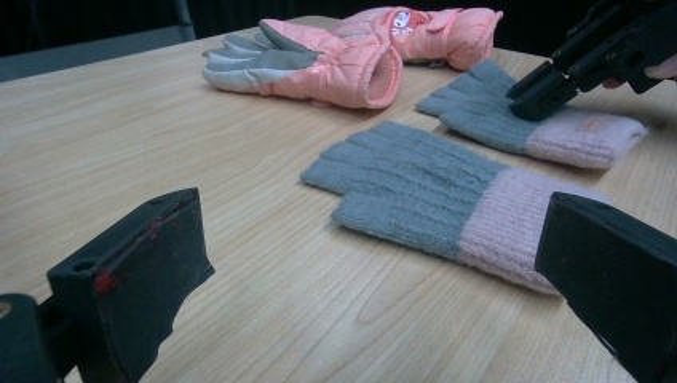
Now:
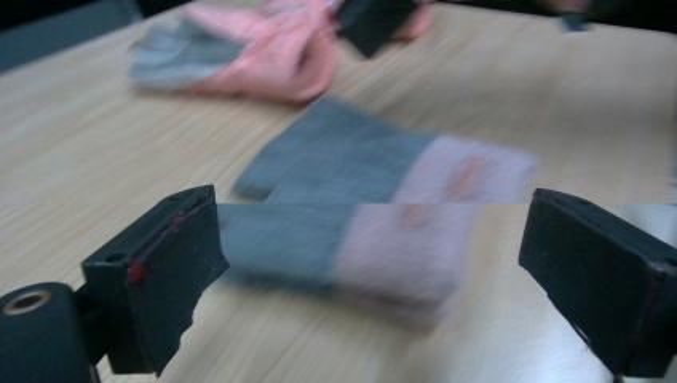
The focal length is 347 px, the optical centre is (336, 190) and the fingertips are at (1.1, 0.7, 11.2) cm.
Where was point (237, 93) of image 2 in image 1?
[304, 98]
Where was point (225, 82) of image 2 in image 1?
[295, 86]
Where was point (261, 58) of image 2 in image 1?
[332, 67]
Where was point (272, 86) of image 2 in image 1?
[342, 93]
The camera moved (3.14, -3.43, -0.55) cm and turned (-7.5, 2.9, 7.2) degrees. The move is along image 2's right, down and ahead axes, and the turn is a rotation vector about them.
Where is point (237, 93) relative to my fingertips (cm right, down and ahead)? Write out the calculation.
Match in image 1: (304, 98)
Lens distortion: small
With the camera's turn undone = (304, 98) rotated by (7.5, -2.9, -7.2) degrees = (270, 53)
Disparity in y = 53 - 93 = -40 px
Pixels from centre = 53 - 190 = -137 px
Depth = (focal length · move down - pixels from centre · move ahead) / disparity = (347 · (-3.43) - (-137) · (-0.55)) / (-40) = (-1190.21 - 75.35) / (-40) = -1265.56 / (-40) = 31.6 cm
Right of the camera ≈ -9.1 cm
Down from the camera ≈ -8.9 cm
From the fingertips = (right, down, depth) - fingertips = (-9.1, -8.9, 31.6) - (1.1, 0.7, 11.2) = (-10.2, -9.6, 20.4) cm
Between the fingers? no
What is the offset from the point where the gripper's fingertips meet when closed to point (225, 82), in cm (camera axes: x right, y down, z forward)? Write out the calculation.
Match in image 1: (295, 86)
Lens distortion: small
With the camera's turn undone = (295, 86) rotated by (7.5, -2.9, -7.2) degrees = (258, 41)
Disparity in y = 41 - 82 = -41 px
Pixels from centre = 41 - 190 = -149 px
Depth = (focal length · move down - pixels from centre · move ahead) / disparity = (347 · (-3.43) - (-149) · (-0.55)) / (-41) = (-1190.21 - 81.95) / (-41) = -1272.16 / (-41) = 31.0 cm
Right of the camera ≈ -10.0 cm
Down from the camera ≈ -9.8 cm
From the fingertips = (right, down, depth) - fingertips = (-10.0, -9.8, 31.0) - (1.1, 0.7, 11.2) = (-11.1, -10.5, 19.8) cm
Between the fingers? no
